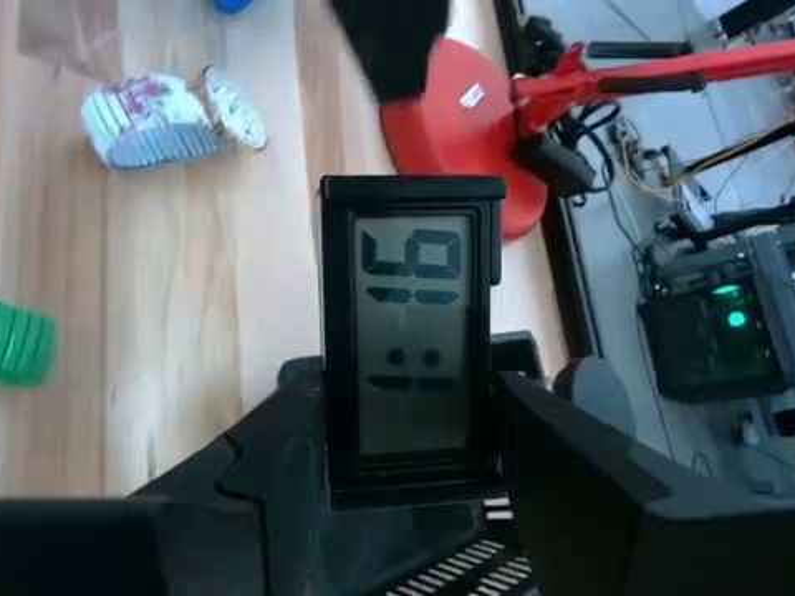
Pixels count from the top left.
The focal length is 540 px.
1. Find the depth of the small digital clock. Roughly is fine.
In this image, the depth of the small digital clock is roughly 4 inches.
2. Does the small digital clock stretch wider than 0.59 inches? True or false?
True
